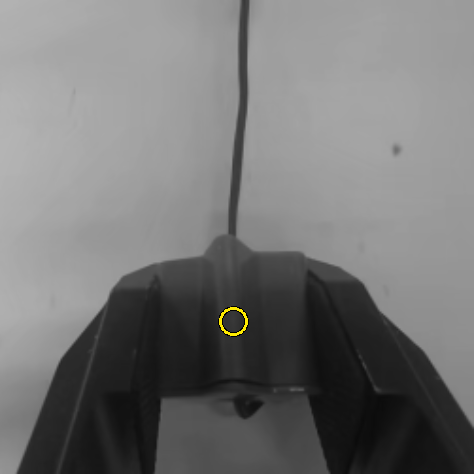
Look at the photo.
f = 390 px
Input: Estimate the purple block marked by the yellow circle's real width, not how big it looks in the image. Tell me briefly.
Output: 29 millimeters or so.
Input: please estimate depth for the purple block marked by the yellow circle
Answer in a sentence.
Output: It's roughly 73 millimeters from the lens.
